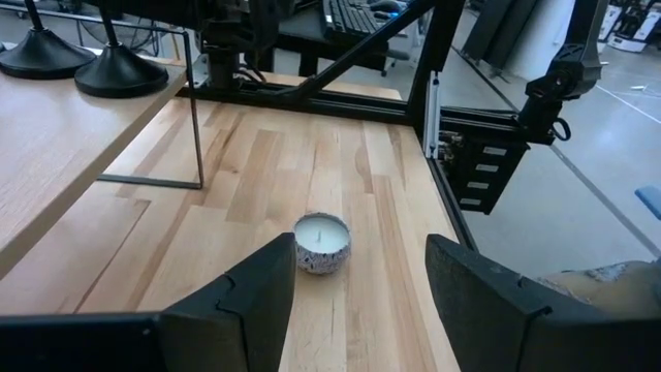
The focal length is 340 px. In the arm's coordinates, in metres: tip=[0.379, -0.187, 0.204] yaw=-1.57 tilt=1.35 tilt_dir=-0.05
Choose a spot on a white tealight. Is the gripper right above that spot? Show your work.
White tealight: pixel (322, 243)
Where the gripper would land: below the image
Offset right in the image ≈ 0.009 m
Offset up in the image ≈ 0.161 m
Image right, in the arm's axes = (cos(yaw), sin(yaw)) = (cos(-1.57), sin(-1.57)) = (0.001, -1.000)
Image up, in the arm's axes = (-sin(yaw), cos(yaw)) = (1.000, 0.001)
Move = offset right × image right + offset up × image up = 0.009 × (0.001, -1.000) + 0.161 × (1.000, 0.001) = (0.161, -0.009) m
Target = tip + move = (0.379, -0.187) + (0.161, -0.009) = (0.540, -0.196) m
Length of the move = √(0.161² + (-0.009)²) = 0.161 m
Lined up (within 0.02 m)? 0.161 ≥ 0.02, so no
